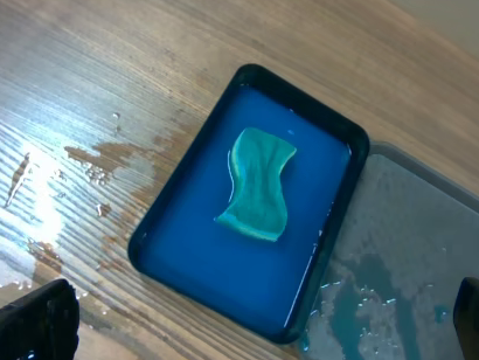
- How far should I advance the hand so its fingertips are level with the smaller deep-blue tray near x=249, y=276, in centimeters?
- Approx. 23.5 centimeters.
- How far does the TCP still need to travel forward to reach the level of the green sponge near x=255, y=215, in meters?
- Approx. 0.260 meters.
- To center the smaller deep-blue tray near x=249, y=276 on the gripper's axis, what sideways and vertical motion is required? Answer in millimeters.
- The alignment correction needed for the smaller deep-blue tray near x=249, y=276 in the gripper frame is 18 millimeters to the left and 207 millimeters down.
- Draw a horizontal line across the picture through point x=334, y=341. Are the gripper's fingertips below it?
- Nope.
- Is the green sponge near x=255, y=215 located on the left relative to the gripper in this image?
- Yep.
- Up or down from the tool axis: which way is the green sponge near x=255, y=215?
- For pointing at the green sponge near x=255, y=215, the required vertical shift in the gripper frame is down.
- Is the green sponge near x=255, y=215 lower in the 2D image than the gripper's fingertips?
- Nope.
